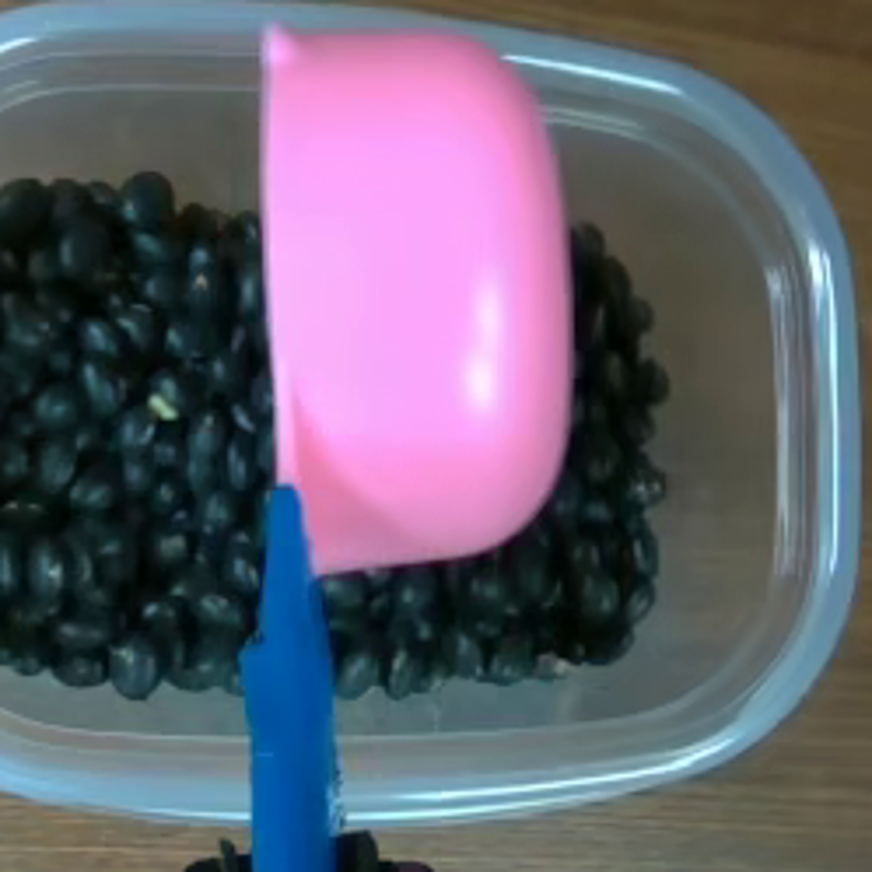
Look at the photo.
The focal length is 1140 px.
Prompt: To grasp the pink scoop, what opening width is needed, in millimetres? Digits only.
Response: 34

Prompt: how far apart the bowl at x=92, y=89 and the pink scoop at x=418, y=253
[millimetres] Digits only.
Response: 73

Prompt: How big is the pink scoop along its longest side, in millimetres? Digits only.
Response: 62

Prompt: Depth of the pink scoop from the viewer, in millimetres? Digits only.
Response: 125

